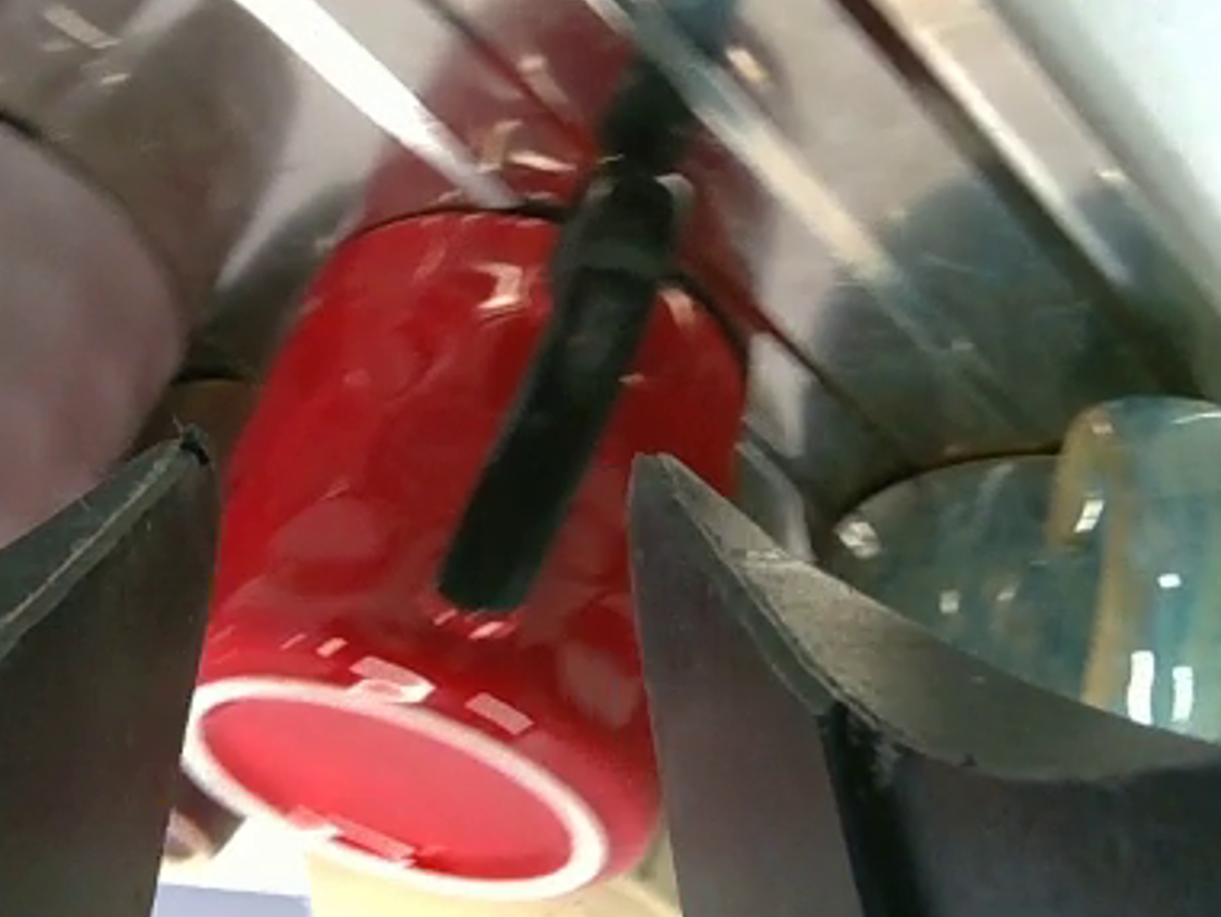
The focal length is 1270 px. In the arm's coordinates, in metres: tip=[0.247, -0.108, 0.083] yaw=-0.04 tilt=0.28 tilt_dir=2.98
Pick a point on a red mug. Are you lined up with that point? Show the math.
Red mug: pixel (418, 700)
Going straight down, the gripper lands at: (563, 104)
Error right in the image ≈ 0.005 m, ignoring height (the point only appears left of the landing spot because of the viewpoint)
Error up in the image ≈ -0.027 m
Image right, in the arm's axes = (cos(yaw), sin(yaw)) = (cos(-0.04), sin(-0.04)) = (0.999, -0.040)
Image up, in the arm's axes = (-sin(yaw), cos(yaw)) = (0.040, 0.999)
Move = error right × image right + error up × image up = 0.005 × (0.999, -0.040) + (-0.027) × (0.040, 0.999) = (0.004, -0.027) m
New position = tip + move = (0.247, -0.108) + (0.004, -0.027) = (0.251, -0.135) m
Length of the move = √(0.004² + (-0.027)²) = 0.027 m
Lined up (within 0.02 m)? 0.027 ≥ 0.02, so no
